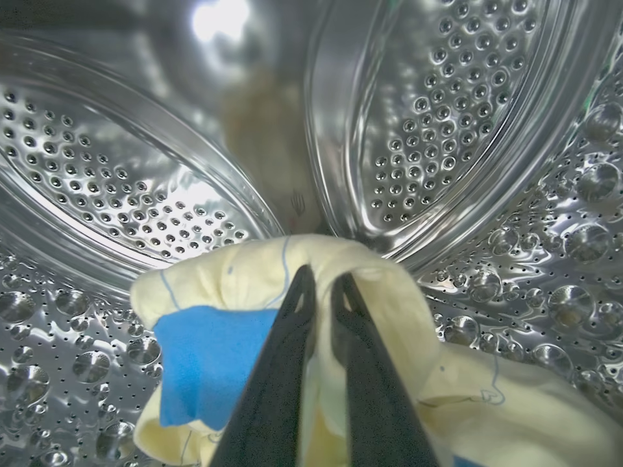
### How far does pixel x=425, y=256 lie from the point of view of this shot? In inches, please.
Around 12.4 in.

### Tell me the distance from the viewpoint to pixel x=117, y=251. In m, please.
Around 0.321 m.

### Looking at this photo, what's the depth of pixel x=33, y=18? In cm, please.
Around 20.1 cm.

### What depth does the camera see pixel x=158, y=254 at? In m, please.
Around 0.334 m.

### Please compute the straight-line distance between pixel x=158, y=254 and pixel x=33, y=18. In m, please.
Around 0.212 m.

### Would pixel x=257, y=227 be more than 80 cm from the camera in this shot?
Nope.

